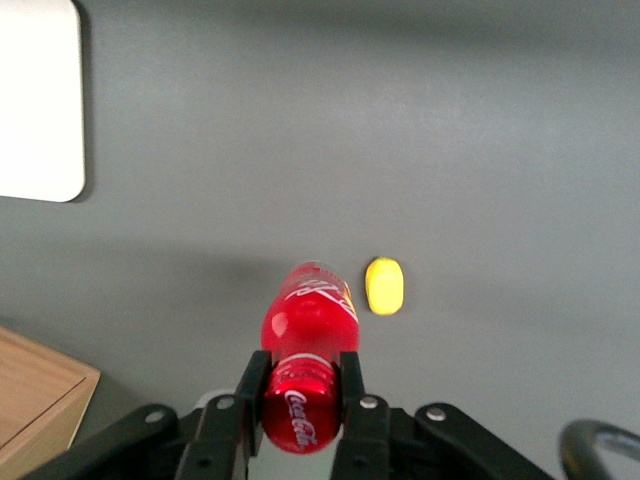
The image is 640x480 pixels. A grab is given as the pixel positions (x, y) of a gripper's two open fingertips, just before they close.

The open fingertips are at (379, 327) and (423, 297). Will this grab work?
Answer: No

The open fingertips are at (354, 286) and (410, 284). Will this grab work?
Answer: Yes

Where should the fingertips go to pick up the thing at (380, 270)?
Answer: [[357, 283], [407, 281]]

